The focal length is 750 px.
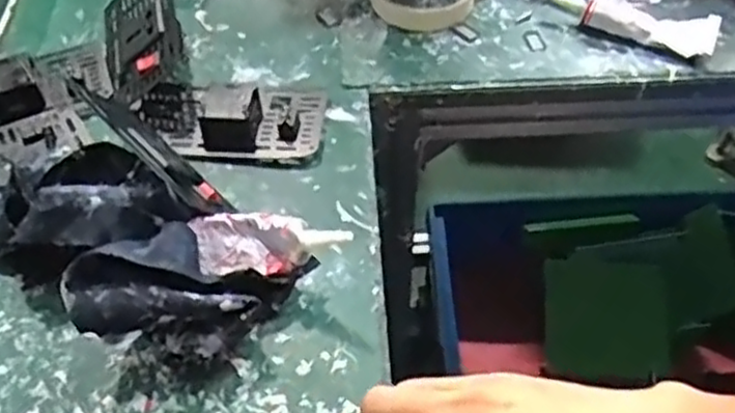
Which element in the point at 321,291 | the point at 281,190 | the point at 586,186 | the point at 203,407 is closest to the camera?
the point at 203,407

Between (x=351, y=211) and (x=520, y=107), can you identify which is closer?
(x=351, y=211)

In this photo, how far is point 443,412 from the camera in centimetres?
32.6

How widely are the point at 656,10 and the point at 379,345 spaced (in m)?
0.379

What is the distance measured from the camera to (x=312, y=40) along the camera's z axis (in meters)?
0.587

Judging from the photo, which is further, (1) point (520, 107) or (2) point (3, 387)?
(1) point (520, 107)

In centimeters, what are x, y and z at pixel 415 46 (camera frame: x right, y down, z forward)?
(3.7, -12.3, 57.2)

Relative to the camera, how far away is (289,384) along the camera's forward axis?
0.400 meters

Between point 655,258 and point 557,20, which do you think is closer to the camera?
point 557,20

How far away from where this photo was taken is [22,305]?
16.89 inches

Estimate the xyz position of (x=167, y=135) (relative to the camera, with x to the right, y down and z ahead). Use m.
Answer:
(-0.137, -0.049, 0.512)

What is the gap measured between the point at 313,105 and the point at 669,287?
0.738 metres

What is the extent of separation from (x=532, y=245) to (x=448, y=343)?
20.7 cm

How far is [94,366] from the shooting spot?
405mm

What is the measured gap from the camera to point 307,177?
49.5 cm

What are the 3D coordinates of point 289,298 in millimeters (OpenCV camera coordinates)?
(-45, 54, 437)

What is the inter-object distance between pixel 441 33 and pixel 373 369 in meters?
0.291

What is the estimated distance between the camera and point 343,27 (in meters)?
0.593

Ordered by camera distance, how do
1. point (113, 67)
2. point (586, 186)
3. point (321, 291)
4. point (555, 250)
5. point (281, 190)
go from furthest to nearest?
point (586, 186) > point (555, 250) > point (113, 67) > point (281, 190) > point (321, 291)

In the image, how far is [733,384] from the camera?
0.999 metres

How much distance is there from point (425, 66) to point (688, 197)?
687 millimetres

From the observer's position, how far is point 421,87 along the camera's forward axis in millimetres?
548

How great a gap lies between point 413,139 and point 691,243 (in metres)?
0.652
